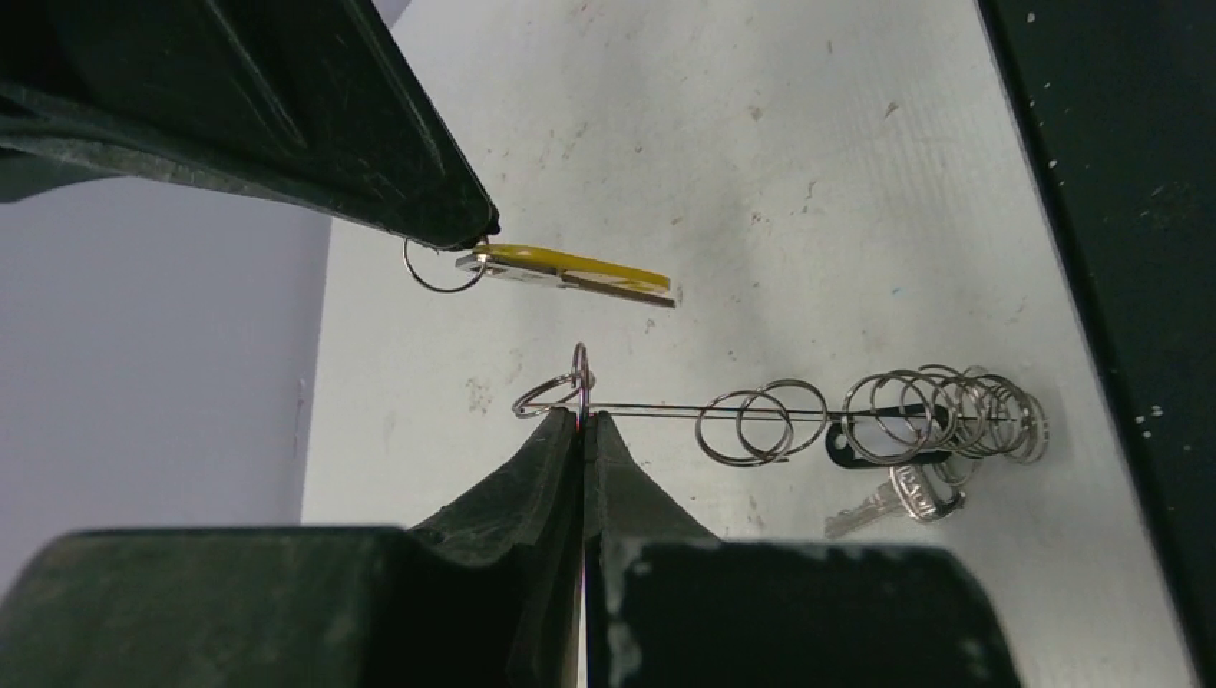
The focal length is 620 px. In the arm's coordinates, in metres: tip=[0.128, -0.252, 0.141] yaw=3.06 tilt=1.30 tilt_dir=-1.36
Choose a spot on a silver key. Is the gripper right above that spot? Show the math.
Silver key: at (905, 495)
Where the gripper would land: (842, 466)
Gap right in the image ≈ 0.021 m
Gap up in the image ≈ -0.011 m
Image right, in the arm's axes = (cos(yaw), sin(yaw)) = (cos(3.06), sin(3.06)) = (-0.997, 0.082)
Image up, in the arm's axes = (-sin(yaw), cos(yaw)) = (-0.082, -0.997)
Move = gap right · image right + gap up · image up = 0.021 · (-0.997, 0.082) + (-0.011) · (-0.082, -0.997) = (-0.020, 0.013) m
New position = tip + move = (0.128, -0.252) + (-0.020, 0.013) = (0.108, -0.239) m
Length of the move = √((-0.020)² + 0.013²) = 0.024 m
Lined up (within 0.02 m)? 0.024 ≥ 0.02, so no
